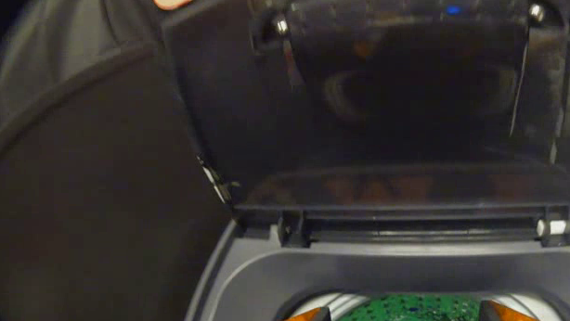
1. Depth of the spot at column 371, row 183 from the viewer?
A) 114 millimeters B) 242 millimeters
B)
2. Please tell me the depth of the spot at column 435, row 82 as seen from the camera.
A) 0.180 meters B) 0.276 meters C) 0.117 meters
A)
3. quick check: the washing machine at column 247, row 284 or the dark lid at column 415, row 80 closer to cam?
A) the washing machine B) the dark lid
B)
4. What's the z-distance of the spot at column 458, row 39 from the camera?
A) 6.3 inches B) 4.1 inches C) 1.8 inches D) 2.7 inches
A)
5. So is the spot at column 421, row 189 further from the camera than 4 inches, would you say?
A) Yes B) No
A)
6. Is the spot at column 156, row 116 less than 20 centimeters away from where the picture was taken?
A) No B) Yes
A)
